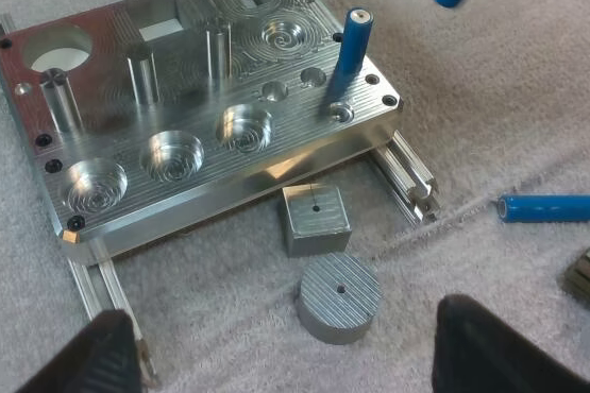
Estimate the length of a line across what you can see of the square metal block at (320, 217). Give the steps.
True size ≈ 4.2 cm
Edge pixels: (283, 223), (346, 214)
Size in the image = √((346 - 283)² + (223 - 214)²) = 64 px
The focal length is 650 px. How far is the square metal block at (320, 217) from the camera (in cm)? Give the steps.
Distance from the camera = focal length × true size / size in the image = 650 × 4.2 / 64 = 42.7 cm
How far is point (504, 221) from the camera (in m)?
0.460
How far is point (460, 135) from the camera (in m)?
0.507
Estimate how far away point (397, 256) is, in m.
0.443
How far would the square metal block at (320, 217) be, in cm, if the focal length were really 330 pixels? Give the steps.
Distance from the camera = focal length × true size / size in the image = 330 × 4.2 / 64 = 21.7 cm
